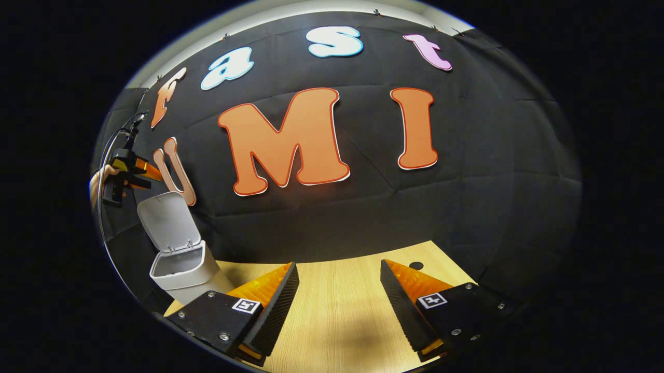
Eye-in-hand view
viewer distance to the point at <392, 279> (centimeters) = 10.9
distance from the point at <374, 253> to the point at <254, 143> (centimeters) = 65.3
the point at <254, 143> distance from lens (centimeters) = 45.8
